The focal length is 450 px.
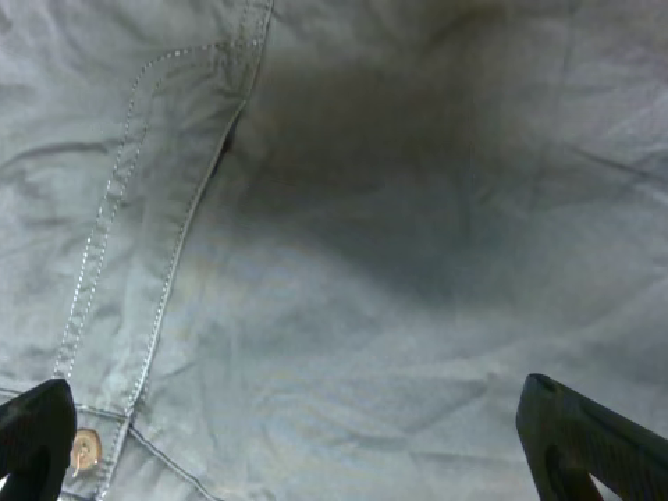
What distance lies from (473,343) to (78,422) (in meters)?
0.166

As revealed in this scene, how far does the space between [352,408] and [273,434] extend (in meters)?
0.034

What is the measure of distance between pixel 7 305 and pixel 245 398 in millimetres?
110

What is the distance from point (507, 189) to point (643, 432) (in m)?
0.115

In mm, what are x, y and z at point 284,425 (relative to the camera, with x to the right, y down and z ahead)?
(-20, 70, 181)

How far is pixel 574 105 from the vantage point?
17.3 centimetres

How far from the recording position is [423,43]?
6.82 inches

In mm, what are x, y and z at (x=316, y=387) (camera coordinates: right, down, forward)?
(-7, 54, 180)

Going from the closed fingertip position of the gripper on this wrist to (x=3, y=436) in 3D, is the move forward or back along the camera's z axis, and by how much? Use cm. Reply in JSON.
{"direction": "back", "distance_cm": 2.6}

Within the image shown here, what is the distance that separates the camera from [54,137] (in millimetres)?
177

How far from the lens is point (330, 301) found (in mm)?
178

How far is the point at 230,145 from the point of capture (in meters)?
0.176

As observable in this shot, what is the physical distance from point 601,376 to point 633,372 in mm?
11

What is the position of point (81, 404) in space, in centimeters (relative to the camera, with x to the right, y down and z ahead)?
(-10.7, 6.5, 18.2)

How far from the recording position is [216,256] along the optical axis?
17.8 centimetres

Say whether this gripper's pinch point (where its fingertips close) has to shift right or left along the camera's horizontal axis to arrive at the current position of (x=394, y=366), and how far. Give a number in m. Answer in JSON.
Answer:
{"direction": "right", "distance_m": 0.032}

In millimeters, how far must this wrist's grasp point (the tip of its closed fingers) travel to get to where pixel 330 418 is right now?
92

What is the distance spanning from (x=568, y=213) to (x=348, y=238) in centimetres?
8.2

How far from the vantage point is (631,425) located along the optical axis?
75mm

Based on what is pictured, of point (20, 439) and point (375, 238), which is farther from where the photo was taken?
point (375, 238)

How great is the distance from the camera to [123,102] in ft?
0.578

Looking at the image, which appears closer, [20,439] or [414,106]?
[20,439]

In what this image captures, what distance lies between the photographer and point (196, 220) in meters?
0.178

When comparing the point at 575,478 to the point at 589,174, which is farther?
the point at 589,174

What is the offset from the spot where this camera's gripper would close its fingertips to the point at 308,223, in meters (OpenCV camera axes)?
(-0.001, -0.045, 0.082)
